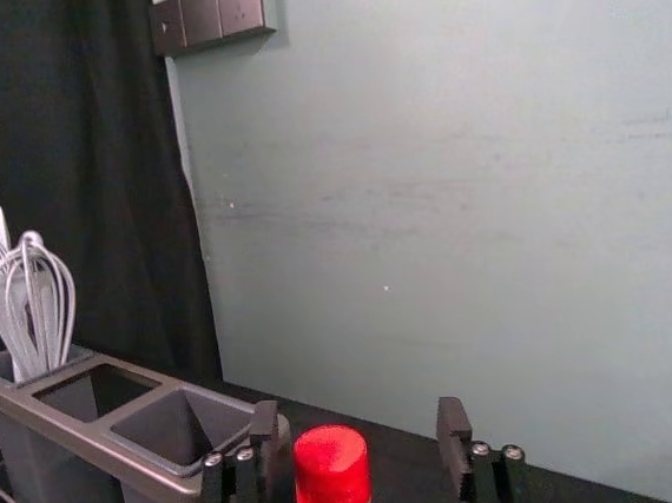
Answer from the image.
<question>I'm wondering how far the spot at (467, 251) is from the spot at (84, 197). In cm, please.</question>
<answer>67.4 centimetres</answer>
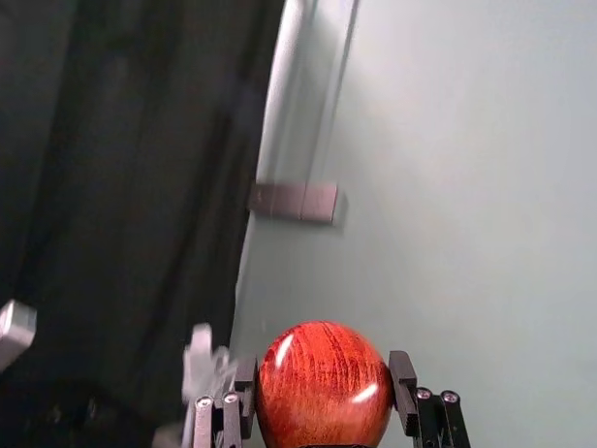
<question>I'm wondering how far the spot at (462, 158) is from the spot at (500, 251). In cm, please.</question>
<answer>20.9 centimetres</answer>
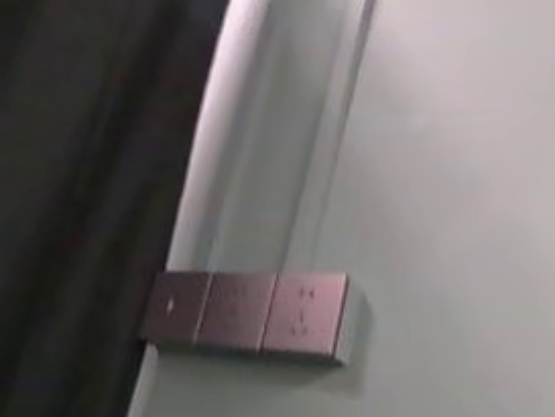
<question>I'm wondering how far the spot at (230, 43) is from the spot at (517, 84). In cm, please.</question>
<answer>44.3 centimetres</answer>
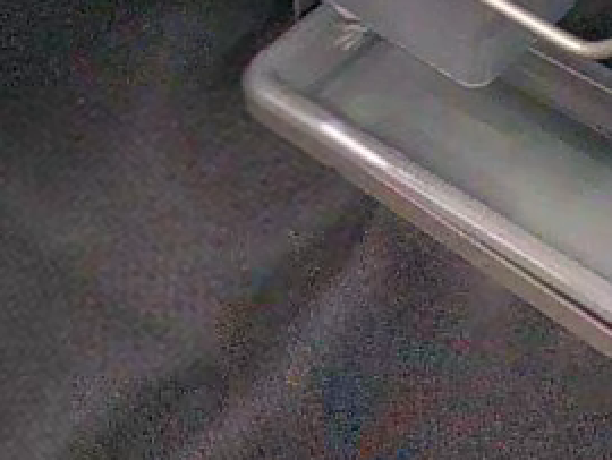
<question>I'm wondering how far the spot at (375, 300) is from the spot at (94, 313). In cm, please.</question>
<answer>7.2 centimetres</answer>
